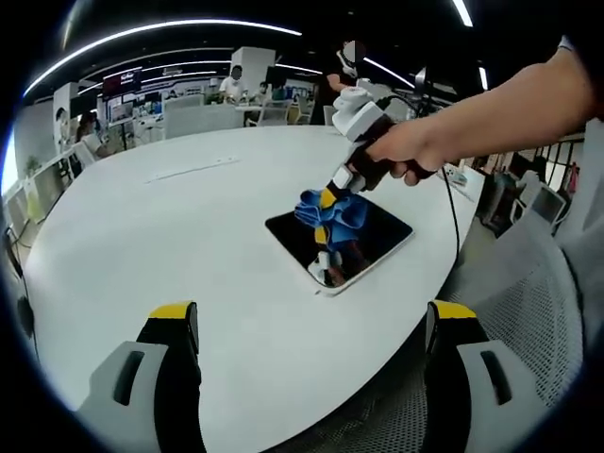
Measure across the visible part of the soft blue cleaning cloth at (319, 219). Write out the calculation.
Actual size ~ 11.2 cm
Edges: (296, 217), (362, 224)
Size in pixels = sqrt((362 - 296)**2 + (224 - 217)**2) = 66 px
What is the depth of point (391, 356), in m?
0.167
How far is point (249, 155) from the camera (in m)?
0.630
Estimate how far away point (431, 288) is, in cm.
24.7
